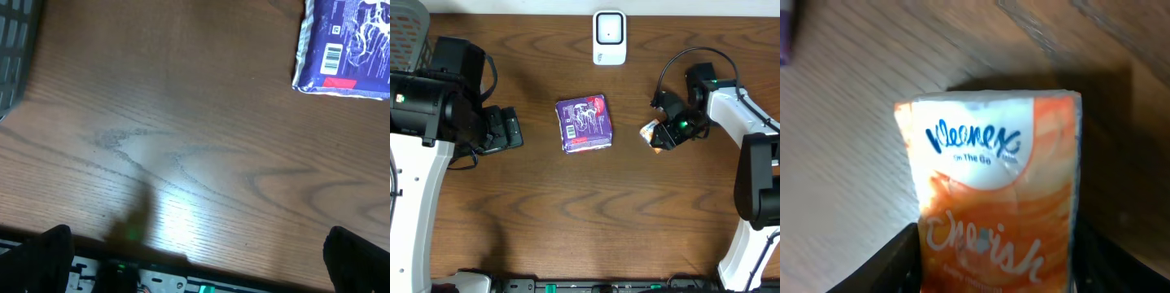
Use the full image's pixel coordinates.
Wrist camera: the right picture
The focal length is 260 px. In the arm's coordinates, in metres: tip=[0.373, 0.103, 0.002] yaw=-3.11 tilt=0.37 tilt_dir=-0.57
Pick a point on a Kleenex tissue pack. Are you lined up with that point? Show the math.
Kleenex tissue pack: at (994, 203)
Spot straight below the gripper: (987, 242)
Gap right in the picture ≈ 0.008 m
Gap up in the picture ≈ 0.025 m
Picture right, in the arm's axes = (cos(yaw), sin(yaw)) = (cos(-3.11), sin(-3.11)) = (-1.000, -0.032)
Picture up, in the arm's axes = (-sin(yaw), cos(yaw)) = (0.032, -1.000)
Move = gap right * picture right + gap up * picture up = 0.008 * (-1.000, -0.032) + 0.025 * (0.032, -1.000) = (-0.007, -0.025) m
Target = tip + move = (0.373, 0.103) + (-0.007, -0.025) = (0.366, 0.078) m
Distance to move = sqrt((-0.007)^2 + (-0.025)^2) = 0.026 m
Lined up (within 0.02 m)? 0.026 >= 0.02, so no
